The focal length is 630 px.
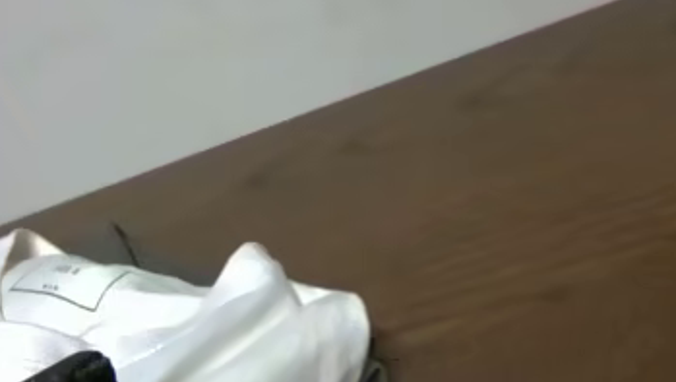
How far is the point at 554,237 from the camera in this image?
1.181 feet

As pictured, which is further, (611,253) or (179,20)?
(179,20)

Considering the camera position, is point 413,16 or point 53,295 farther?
point 413,16

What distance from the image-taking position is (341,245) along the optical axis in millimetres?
426

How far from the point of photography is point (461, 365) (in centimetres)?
31.0

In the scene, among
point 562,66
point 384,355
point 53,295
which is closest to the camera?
point 53,295

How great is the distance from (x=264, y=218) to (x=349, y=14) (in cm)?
22.9

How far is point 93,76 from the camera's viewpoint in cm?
59.9

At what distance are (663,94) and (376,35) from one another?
0.28 meters

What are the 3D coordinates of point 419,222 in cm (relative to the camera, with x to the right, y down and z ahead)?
(5.5, 2.0, 41.9)

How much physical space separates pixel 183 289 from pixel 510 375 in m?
0.16

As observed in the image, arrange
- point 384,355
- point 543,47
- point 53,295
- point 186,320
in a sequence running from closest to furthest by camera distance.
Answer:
1. point 186,320
2. point 53,295
3. point 384,355
4. point 543,47

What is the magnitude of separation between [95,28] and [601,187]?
0.45 m

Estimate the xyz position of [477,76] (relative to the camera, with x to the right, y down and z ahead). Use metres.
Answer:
(0.131, -0.107, 0.572)

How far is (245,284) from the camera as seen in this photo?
289 mm

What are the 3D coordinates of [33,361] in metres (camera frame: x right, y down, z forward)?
(-0.118, 0.067, 0.266)

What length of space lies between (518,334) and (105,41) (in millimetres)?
453

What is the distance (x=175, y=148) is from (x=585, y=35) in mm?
413

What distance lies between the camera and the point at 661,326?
28.4cm

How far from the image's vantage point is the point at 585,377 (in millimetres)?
278

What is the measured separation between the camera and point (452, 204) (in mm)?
421

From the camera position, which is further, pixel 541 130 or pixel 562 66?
pixel 562 66

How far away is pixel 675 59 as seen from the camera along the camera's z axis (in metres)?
0.48
